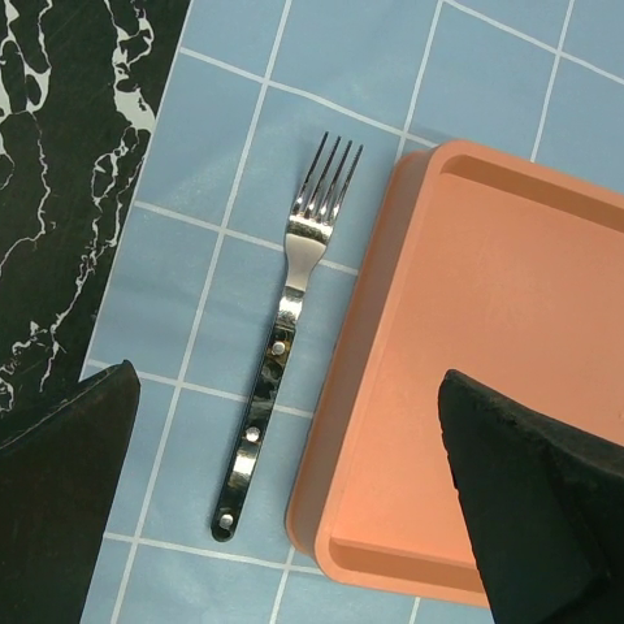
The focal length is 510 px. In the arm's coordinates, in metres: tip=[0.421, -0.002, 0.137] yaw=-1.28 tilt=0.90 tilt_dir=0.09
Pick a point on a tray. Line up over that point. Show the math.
Tray: pixel (521, 276)
Spot straight below the gripper: (235, 353)
Offset right in the image ≈ 0.158 m
Offset up in the image ≈ 0.042 m
Image right, in the arm's axes = (cos(yaw), sin(yaw)) = (cos(-1.28), sin(-1.28)) = (0.287, -0.958)
Image up, in the arm's axes = (-sin(yaw), cos(yaw)) = (0.958, 0.287)
Move = offset right * image right + offset up * image up = 0.158 * (0.287, -0.958) + 0.042 * (0.958, 0.287) = (0.086, -0.139) m
Target = tip + move = (0.421, -0.002) + (0.086, -0.139) = (0.507, -0.141) m
Distance to move = sqrt(0.086^2 + (-0.139)^2) = 0.163 m
Lined up already (within 0.02 m)? 0.163 >= 0.02, so no
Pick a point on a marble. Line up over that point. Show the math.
Marble: pixel (21, 103)
Spot straight below the gripper: (235, 353)
Offset right in the image ≈ -0.104 m
Offset up in the image ≈ 0.121 m
Image right, in the arm's axes = (cos(yaw), sin(yaw)) = (cos(-1.28), sin(-1.28)) = (0.287, -0.958)
Image up, in the arm's axes = (-sin(yaw), cos(yaw)) = (0.958, 0.287)
Move = offset right * image right + offset up * image up = -0.104 * (0.287, -0.958) + 0.121 * (0.958, 0.287) = (0.086, 0.134) m
Target = tip + move = (0.421, -0.002) + (0.086, 0.134) = (0.507, 0.132) m
Distance to move = sqrt(0.086^2 + 0.134^2) = 0.159 m
Lined up already (within 0.02 m)? 0.159 >= 0.02, so no
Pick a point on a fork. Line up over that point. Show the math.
Fork: pixel (316, 207)
Spot straight below the gripper: (235, 353)
Offset right in the image ≈ 0.042 m
Offset up in the image ≈ 0.076 m
Image right, in the arm's axes = (cos(yaw), sin(yaw)) = (cos(-1.28), sin(-1.28)) = (0.287, -0.958)
Image up, in the arm's axes = (-sin(yaw), cos(yaw)) = (0.958, 0.287)
Move = offset right * image right + offset up * image up = 0.042 * (0.287, -0.958) + 0.076 * (0.958, 0.287) = (0.085, -0.018) m
Target = tip + move = (0.421, -0.002) + (0.085, -0.018) = (0.506, -0.020) m
Distance to move = sqrt(0.085^2 + (-0.018)^2) = 0.087 m
Lined up already (within 0.02 m)? 0.087 >= 0.02, so no
